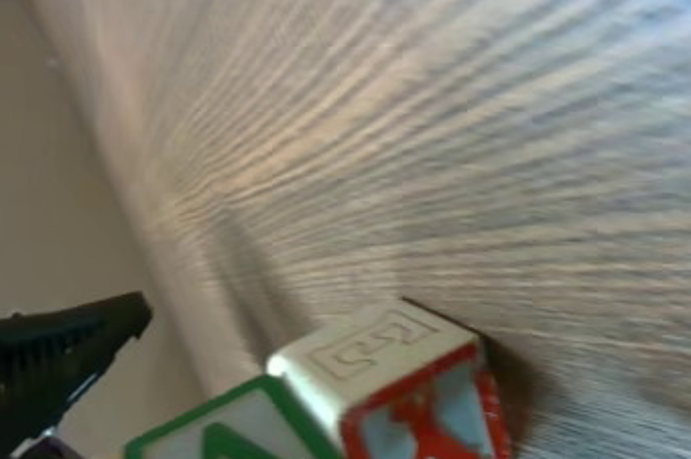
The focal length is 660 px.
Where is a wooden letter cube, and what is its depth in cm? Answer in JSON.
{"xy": [387, 374], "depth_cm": 10.9}
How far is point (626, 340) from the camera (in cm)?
8.2
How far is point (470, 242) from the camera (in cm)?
10.5
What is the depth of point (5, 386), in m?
0.21
